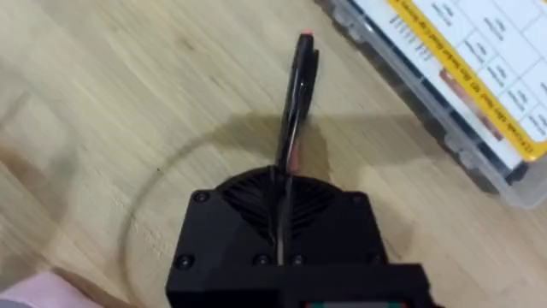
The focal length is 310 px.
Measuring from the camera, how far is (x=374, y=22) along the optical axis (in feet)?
0.576

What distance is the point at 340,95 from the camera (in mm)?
212

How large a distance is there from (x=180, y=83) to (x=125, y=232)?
4.24 inches

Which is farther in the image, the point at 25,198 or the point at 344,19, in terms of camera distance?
the point at 25,198

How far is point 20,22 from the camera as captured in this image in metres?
0.209

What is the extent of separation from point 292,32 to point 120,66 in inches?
4.64

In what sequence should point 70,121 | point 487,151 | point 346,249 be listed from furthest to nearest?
point 70,121, point 487,151, point 346,249

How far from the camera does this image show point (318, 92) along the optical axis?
0.695 feet

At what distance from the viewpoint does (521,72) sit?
176 millimetres

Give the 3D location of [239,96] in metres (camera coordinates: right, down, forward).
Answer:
(-0.025, -0.036, 0.211)

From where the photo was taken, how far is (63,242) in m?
0.211

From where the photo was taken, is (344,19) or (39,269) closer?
(344,19)

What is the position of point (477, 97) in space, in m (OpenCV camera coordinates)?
(0.113, -0.030, 0.176)

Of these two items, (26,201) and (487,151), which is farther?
(26,201)

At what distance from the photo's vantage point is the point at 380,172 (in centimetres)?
21.4

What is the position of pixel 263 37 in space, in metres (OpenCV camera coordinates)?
(-0.009, -0.076, 0.211)

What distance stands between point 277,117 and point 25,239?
0.189m

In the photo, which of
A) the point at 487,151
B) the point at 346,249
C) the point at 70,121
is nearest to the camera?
the point at 346,249

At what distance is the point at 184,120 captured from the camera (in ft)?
0.693

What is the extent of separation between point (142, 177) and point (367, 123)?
0.157 metres

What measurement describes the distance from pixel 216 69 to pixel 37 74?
120 millimetres

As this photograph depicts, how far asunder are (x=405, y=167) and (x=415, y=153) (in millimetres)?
12

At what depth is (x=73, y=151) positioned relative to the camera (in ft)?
0.691
